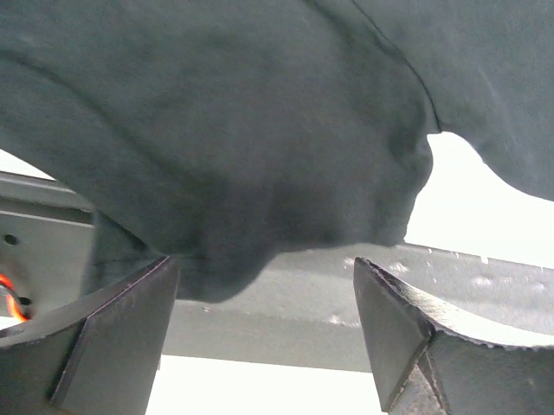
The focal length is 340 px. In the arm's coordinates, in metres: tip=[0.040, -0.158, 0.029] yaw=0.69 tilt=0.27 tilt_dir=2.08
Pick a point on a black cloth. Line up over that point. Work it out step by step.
Black cloth: pixel (241, 131)
Spot straight below the gripper: (263, 238)
Offset right in the image ~ -0.008 m
Offset up in the image ~ 0.053 m
Image right, in the arm's axes = (cos(yaw), sin(yaw)) = (cos(0.69), sin(0.69)) = (0.771, 0.637)
Image up, in the arm's axes = (-sin(yaw), cos(yaw)) = (-0.637, 0.771)
Move = offset right * image right + offset up * image up = -0.008 * (0.771, 0.637) + 0.053 * (-0.637, 0.771) = (-0.040, 0.036) m
New position = tip + move = (0.040, -0.158) + (-0.040, 0.036) = (0.000, -0.122) m
Distance to move = sqrt((-0.040)**2 + 0.036**2) = 0.054 m
Lined up to begin with (within 0.02 m)? 0.054 >= 0.02, so no
